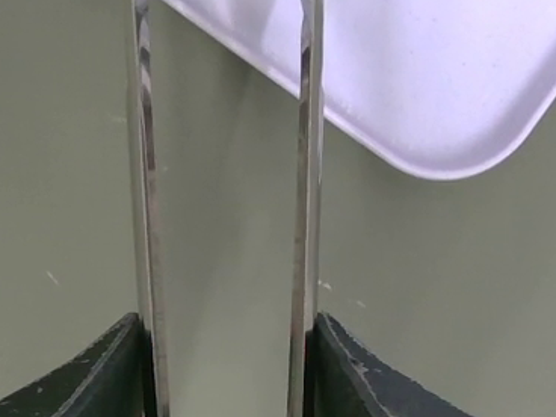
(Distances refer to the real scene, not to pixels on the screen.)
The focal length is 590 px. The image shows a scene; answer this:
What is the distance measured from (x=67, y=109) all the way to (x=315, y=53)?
85mm

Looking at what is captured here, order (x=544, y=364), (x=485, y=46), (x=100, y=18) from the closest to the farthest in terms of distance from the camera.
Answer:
(x=100, y=18), (x=485, y=46), (x=544, y=364)

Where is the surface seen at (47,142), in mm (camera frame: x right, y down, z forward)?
(-77, -22, 195)

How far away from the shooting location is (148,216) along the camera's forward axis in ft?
0.666

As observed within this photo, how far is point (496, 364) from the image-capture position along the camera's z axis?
23.3 cm

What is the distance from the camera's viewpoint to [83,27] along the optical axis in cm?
19.2

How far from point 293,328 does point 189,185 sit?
65mm

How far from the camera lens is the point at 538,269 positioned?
9.07 inches

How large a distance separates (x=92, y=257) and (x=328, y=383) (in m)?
0.114

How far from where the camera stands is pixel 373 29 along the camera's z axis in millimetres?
205

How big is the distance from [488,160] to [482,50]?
0.039 m

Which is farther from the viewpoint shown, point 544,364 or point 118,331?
point 544,364

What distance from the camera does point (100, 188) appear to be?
0.654 feet

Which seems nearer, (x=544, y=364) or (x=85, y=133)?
(x=85, y=133)

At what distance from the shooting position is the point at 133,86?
197 millimetres

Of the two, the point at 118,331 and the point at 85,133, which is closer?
the point at 118,331

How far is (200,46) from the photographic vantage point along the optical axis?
0.199 metres

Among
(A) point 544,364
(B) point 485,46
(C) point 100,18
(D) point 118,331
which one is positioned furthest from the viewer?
(A) point 544,364

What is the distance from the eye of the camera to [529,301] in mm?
232

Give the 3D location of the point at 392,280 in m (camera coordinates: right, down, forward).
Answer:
(0.042, 0.027, 0.221)

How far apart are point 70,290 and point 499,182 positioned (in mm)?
160

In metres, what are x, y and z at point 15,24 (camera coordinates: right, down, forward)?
(-0.084, -0.059, 0.188)
